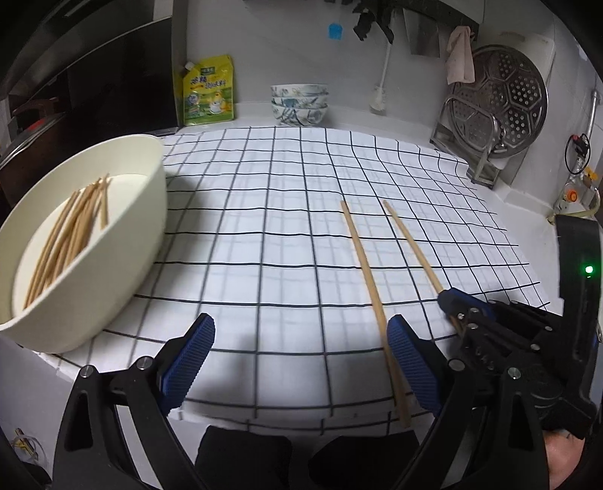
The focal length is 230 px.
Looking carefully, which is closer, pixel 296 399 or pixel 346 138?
pixel 296 399

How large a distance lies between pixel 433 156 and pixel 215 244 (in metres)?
0.426

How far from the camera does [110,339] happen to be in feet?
0.409

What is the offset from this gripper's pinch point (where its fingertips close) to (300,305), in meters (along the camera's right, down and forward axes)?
(0.000, 0.005, 0.042)

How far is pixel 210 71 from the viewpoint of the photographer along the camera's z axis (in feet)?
1.251

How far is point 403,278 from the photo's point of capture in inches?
7.87

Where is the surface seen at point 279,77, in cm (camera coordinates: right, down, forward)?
(-5.1, -40.6, 42.0)

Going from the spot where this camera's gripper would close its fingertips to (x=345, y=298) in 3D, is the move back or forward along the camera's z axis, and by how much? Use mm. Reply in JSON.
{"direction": "forward", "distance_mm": 50}

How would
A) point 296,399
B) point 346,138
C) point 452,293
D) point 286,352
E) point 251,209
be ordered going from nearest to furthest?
1. point 296,399
2. point 286,352
3. point 452,293
4. point 251,209
5. point 346,138

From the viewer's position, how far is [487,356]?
8.6 cm

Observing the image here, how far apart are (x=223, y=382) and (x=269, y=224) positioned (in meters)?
0.154

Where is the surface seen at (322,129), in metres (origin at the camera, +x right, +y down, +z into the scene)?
(0.039, -0.227, 0.382)

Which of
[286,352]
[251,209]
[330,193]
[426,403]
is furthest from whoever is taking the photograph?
[330,193]

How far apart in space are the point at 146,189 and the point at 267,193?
0.152 meters

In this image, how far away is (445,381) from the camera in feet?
0.197

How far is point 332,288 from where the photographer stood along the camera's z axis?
186mm

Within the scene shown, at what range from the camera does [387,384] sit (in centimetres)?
13.3

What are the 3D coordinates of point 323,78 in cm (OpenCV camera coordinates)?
(5.2, -40.6, 42.6)

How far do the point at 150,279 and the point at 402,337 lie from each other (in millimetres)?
197

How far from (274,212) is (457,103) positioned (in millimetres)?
559

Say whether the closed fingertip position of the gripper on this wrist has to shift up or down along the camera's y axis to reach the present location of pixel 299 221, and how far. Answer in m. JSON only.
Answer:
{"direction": "up", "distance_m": 0.067}

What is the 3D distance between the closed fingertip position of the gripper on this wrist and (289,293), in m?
0.049

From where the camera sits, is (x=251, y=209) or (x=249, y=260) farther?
(x=251, y=209)

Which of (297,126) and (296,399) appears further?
(297,126)

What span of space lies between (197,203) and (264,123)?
1.042 ft

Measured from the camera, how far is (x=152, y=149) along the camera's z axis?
202 millimetres

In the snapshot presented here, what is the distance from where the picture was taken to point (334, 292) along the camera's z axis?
184 millimetres
